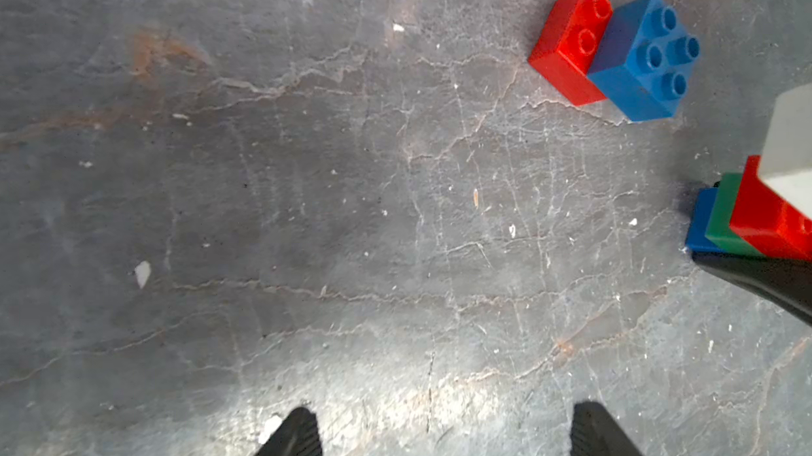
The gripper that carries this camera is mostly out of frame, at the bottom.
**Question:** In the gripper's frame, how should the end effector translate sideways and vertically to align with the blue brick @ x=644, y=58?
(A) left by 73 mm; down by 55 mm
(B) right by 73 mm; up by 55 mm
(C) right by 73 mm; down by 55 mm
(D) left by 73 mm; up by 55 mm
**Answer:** (B) right by 73 mm; up by 55 mm

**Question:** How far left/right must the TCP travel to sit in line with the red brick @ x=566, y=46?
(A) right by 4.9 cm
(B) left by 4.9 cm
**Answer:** (A) right by 4.9 cm

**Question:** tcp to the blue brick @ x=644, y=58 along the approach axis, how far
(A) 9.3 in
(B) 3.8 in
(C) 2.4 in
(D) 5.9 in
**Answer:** (B) 3.8 in

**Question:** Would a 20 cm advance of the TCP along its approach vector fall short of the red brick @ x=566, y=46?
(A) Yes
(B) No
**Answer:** (B) No

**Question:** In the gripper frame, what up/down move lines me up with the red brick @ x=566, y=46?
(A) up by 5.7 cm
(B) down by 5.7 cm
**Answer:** (A) up by 5.7 cm

